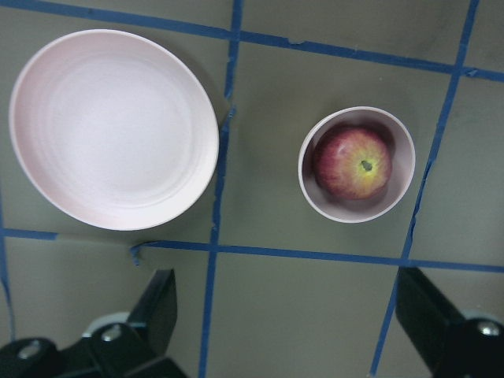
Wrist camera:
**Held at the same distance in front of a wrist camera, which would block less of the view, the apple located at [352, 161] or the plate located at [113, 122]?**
the apple

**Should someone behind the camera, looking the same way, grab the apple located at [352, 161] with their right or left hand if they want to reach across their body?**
left

